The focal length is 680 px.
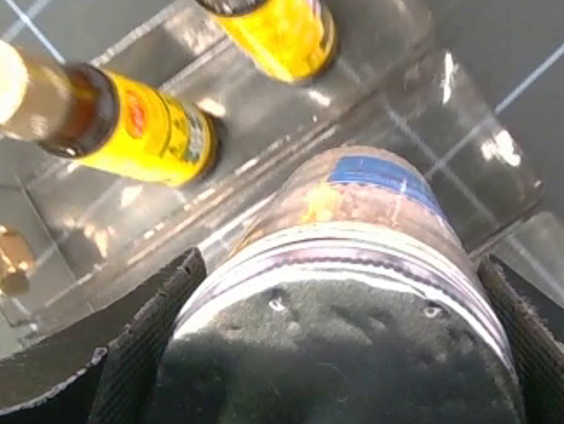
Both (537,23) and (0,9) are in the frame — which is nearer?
(537,23)

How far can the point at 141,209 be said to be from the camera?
1.206 ft

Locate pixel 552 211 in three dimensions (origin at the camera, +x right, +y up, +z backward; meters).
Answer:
(0.131, 0.000, -0.318)

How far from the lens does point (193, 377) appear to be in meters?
0.092

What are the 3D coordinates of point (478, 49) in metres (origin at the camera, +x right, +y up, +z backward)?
(0.097, 0.080, -0.326)

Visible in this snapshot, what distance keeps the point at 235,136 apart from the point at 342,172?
0.201 m

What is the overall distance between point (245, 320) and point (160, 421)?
0.058 ft

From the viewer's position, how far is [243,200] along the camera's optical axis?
1.163 ft

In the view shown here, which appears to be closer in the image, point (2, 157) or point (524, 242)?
point (524, 242)

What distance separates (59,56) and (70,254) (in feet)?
0.352

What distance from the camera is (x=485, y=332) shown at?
0.090m

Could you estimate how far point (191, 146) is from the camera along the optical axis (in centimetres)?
31.9

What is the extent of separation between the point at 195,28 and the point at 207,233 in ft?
0.350

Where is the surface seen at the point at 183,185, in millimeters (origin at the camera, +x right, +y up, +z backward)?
(-51, 14, -362)

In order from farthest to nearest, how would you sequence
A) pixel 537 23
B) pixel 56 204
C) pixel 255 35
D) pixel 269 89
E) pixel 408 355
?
pixel 56 204
pixel 269 89
pixel 537 23
pixel 255 35
pixel 408 355

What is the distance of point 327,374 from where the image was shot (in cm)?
9.1

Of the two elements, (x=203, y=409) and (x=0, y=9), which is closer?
(x=203, y=409)

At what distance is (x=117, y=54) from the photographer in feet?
1.175

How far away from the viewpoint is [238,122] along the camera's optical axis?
1.163ft

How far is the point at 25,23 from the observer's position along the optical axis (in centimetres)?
38.3

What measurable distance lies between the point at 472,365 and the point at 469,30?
0.273 meters

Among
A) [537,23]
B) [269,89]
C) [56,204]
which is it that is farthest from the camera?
[56,204]

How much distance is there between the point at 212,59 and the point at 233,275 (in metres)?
0.275
